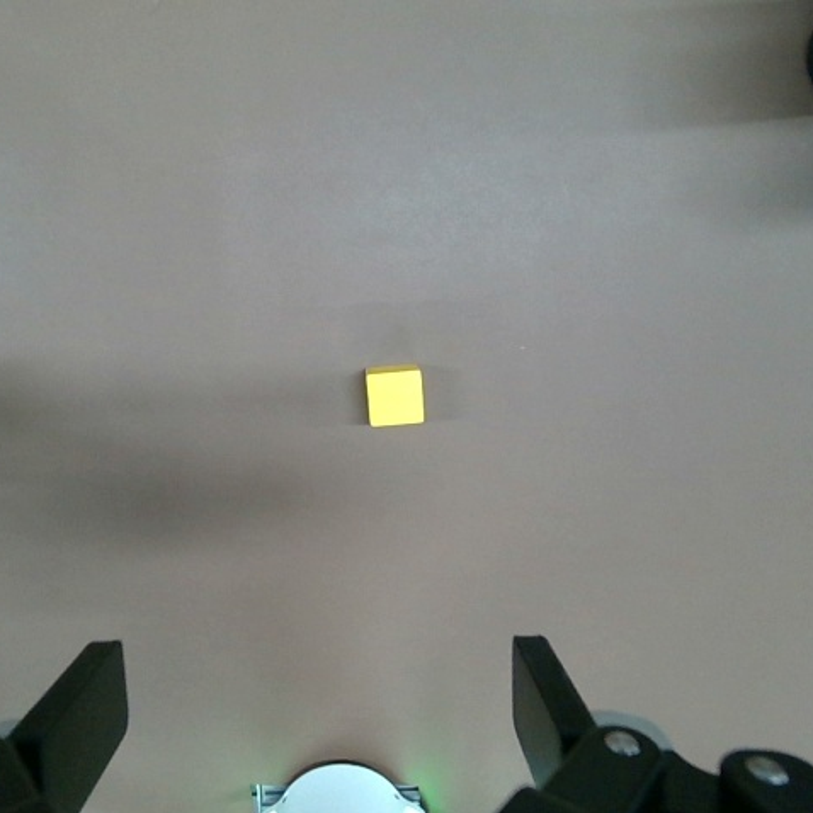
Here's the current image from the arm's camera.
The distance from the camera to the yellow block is 23.5 inches.
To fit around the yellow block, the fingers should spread 1.9 inches.
